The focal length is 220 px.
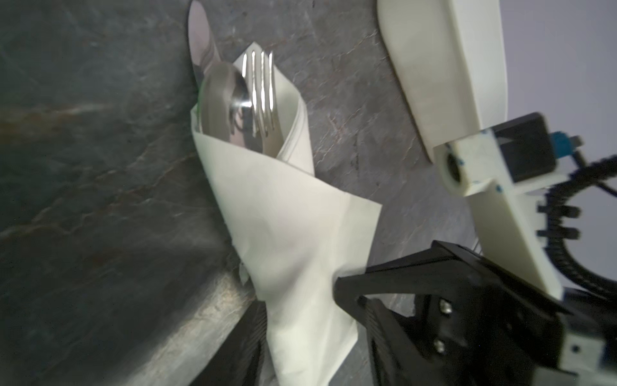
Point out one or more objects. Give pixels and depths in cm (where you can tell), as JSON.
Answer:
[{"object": "napkin", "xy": [283, 214]}, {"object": "spoon", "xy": [222, 96]}, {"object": "fork", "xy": [262, 96], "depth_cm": 12.7}]

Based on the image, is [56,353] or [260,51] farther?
[260,51]

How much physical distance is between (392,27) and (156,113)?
203 millimetres

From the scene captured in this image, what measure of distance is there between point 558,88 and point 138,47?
58.4 centimetres

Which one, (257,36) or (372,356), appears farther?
(257,36)

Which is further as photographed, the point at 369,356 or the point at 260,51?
the point at 260,51

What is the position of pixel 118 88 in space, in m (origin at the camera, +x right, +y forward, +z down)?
(-0.078, 0.088, -0.038)

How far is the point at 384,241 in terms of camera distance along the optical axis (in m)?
0.221

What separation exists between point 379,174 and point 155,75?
7.17 inches

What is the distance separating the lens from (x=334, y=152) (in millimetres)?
171

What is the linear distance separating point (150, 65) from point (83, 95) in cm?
2.7

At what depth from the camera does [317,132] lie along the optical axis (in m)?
0.159

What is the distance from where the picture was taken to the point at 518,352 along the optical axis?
94 millimetres

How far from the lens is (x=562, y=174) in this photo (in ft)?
0.351

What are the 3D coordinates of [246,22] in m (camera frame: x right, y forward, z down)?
(-0.037, 0.123, -0.088)

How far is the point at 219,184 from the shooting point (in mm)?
100

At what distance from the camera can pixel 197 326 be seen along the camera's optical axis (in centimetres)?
10.8

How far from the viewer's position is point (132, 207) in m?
0.091
